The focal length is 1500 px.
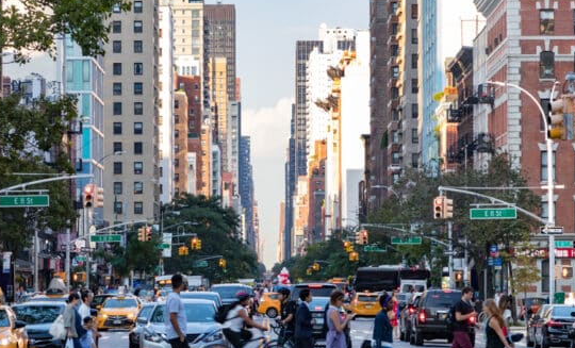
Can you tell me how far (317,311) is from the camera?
4670 centimetres

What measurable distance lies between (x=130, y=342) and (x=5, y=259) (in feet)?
134

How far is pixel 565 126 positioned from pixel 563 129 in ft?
2.18

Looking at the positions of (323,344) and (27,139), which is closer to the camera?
(27,139)

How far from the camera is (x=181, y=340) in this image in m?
23.7

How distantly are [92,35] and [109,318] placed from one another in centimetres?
2789

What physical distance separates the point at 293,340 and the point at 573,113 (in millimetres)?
7854

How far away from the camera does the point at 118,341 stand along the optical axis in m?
53.4

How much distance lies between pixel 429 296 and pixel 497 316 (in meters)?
21.5

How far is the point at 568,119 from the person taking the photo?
32.9 metres

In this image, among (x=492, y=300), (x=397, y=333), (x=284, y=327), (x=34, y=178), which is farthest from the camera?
(x=34, y=178)

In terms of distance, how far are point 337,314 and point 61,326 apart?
8514 mm

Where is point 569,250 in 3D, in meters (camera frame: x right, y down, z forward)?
(12.92, 3.52, 68.97)

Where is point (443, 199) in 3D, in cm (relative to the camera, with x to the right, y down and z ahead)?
(716, 117, 6893)

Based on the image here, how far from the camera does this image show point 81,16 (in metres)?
35.4

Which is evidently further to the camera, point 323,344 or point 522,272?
point 522,272

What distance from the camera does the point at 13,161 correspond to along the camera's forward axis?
37993mm

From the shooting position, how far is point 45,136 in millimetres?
37067

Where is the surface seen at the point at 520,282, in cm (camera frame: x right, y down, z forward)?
(1221, 570, 7891)

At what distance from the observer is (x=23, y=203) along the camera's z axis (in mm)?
59232

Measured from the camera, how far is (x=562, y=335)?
47.8m

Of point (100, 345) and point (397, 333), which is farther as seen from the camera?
point (397, 333)

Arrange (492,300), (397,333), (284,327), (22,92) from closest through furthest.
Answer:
(492,300)
(284,327)
(22,92)
(397,333)
